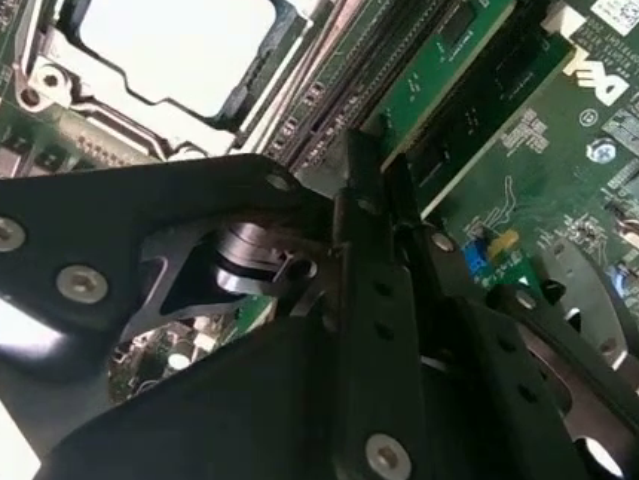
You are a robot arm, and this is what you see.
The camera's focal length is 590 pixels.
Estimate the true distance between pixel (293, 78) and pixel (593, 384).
around 106 millimetres
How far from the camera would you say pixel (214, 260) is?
around 113 millimetres
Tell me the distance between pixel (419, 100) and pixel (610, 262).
around 93 millimetres
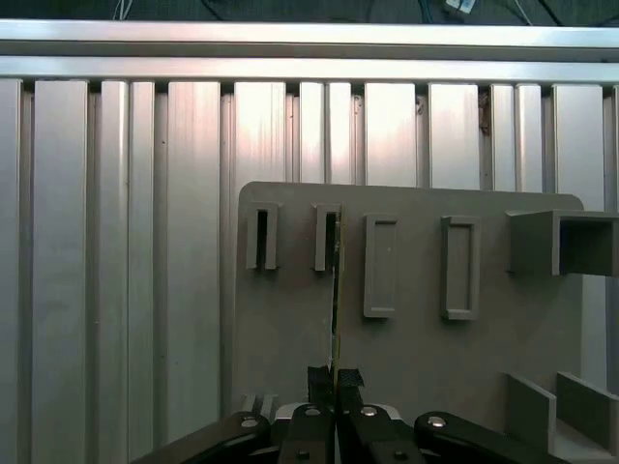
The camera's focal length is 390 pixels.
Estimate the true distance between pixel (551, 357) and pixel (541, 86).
around 166 millimetres
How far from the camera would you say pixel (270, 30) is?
around 231 millimetres
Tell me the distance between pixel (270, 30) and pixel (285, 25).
around 10 millimetres
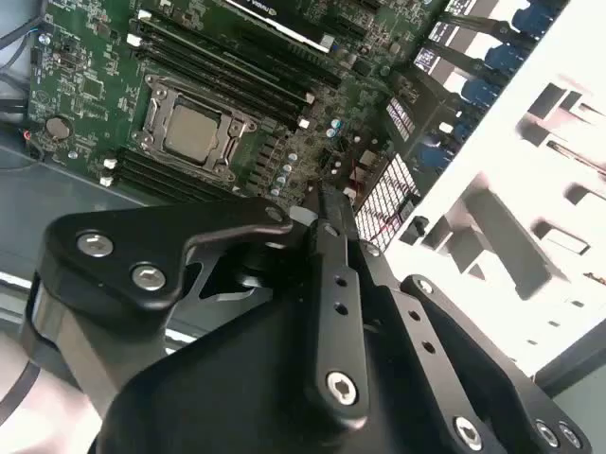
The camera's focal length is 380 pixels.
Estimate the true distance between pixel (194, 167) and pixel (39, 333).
around 290 millimetres
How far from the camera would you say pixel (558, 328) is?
around 486 millimetres
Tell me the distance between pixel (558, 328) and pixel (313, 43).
around 483 millimetres
